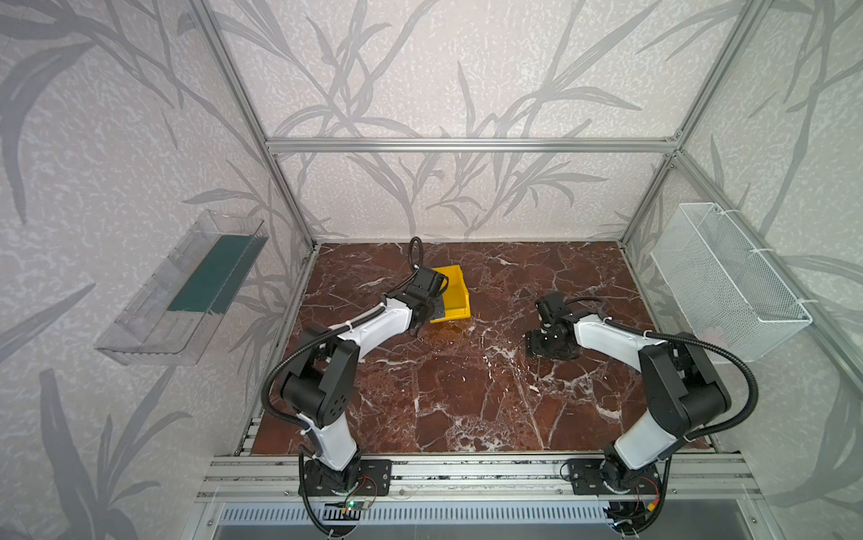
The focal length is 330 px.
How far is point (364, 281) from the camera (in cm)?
112.9
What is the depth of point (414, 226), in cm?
123.1
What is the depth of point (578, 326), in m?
0.664
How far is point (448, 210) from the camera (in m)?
1.178
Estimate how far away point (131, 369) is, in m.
0.592
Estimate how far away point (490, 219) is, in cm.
120.8
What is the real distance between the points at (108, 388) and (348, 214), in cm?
77.3
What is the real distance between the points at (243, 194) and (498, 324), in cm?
80.7
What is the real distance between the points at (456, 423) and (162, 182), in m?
0.823
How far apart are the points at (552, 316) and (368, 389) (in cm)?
52.0
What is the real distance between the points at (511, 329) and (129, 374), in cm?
85.8
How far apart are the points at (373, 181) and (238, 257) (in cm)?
50.4
